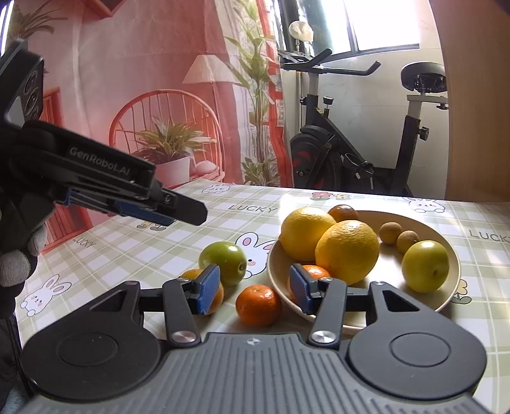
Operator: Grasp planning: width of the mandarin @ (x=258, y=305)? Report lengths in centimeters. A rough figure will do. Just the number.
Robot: 4
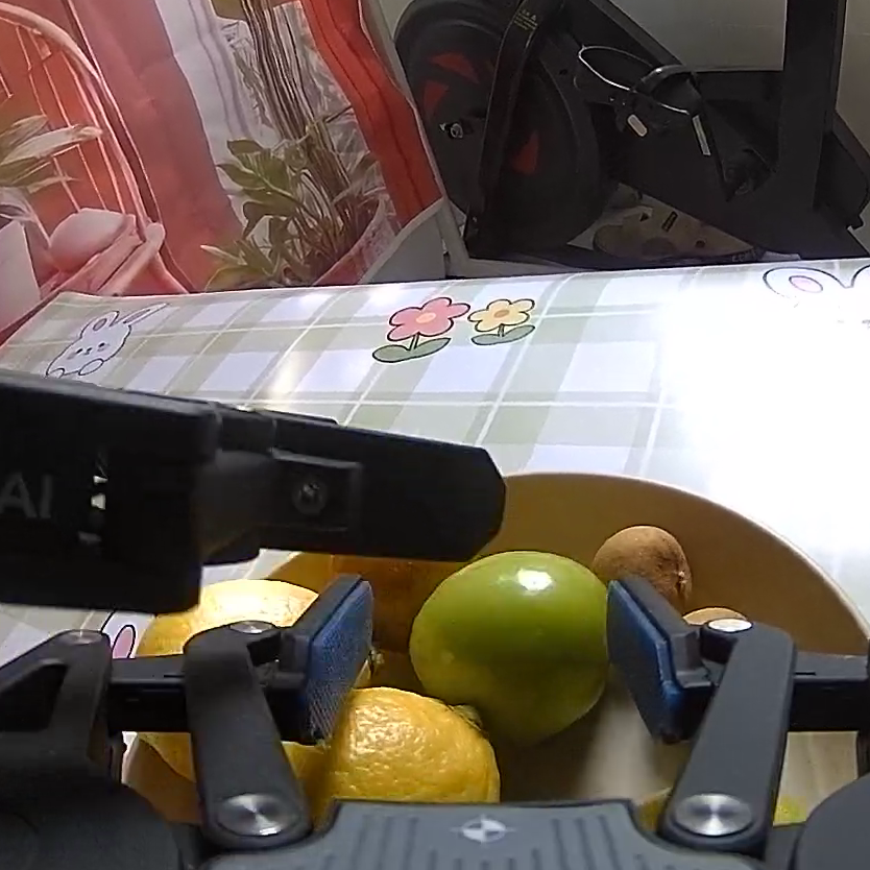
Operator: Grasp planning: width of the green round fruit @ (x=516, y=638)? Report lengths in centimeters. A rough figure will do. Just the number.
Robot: 5
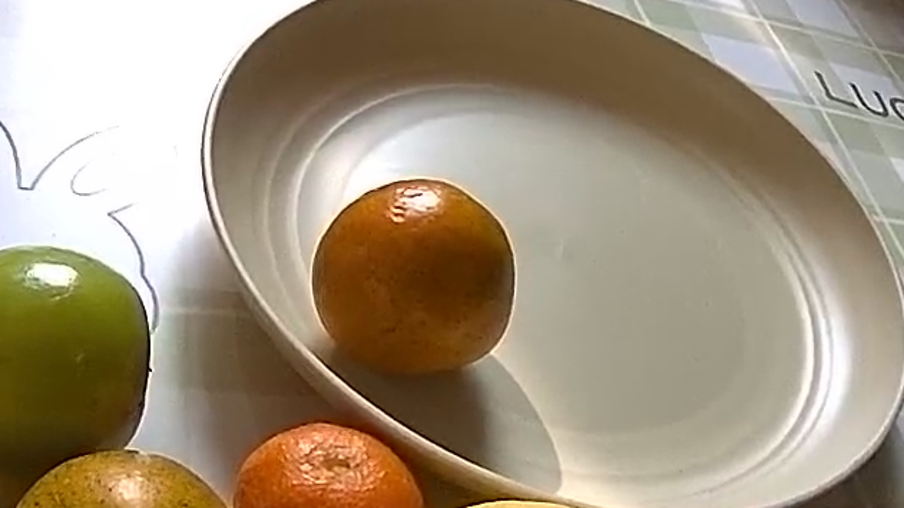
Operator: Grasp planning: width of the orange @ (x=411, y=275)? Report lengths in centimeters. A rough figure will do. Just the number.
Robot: 4
